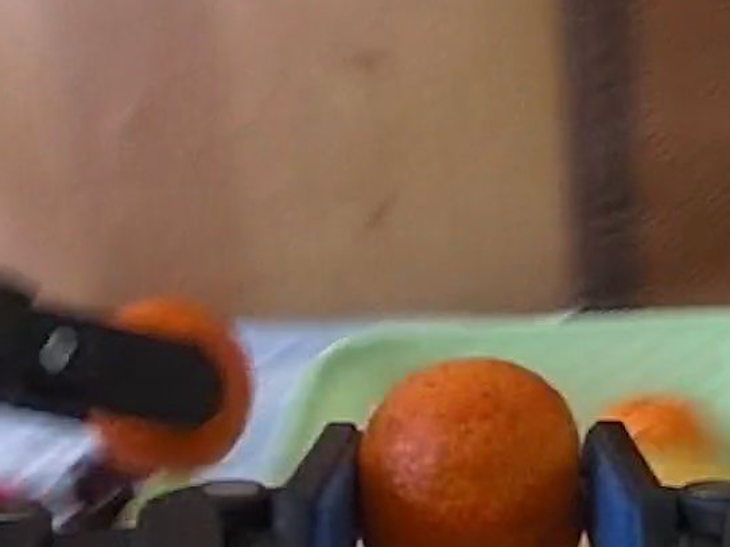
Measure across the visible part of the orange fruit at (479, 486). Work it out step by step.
Actual size ≈ 2.7 cm
Edge pixels: (360, 488), (578, 485)
Size in pixels = √((578 − 360)² + (488 − 485)²) = 218 px
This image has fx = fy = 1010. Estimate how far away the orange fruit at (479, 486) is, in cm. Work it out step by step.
Distance from the camera = focal length × actual size / size in pixels = 1010 × 2.7 / 218 = 12.5 cm
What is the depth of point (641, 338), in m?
0.332
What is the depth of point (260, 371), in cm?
47.0
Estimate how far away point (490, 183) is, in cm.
50.0
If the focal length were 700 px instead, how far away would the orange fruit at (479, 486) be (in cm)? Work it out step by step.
Distance from the camera = focal length × actual size / size in pixels = 700 × 2.7 / 218 = 8.7 cm
